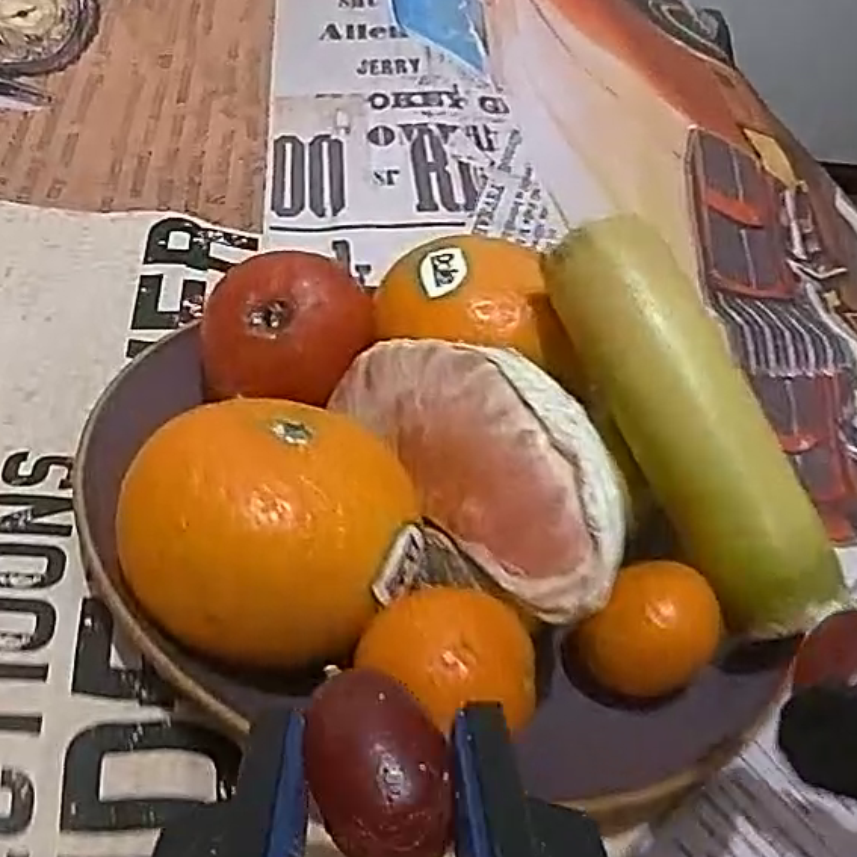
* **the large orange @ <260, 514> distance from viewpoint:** 7 inches.
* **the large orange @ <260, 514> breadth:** 2 inches.
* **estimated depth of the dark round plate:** 8 inches.
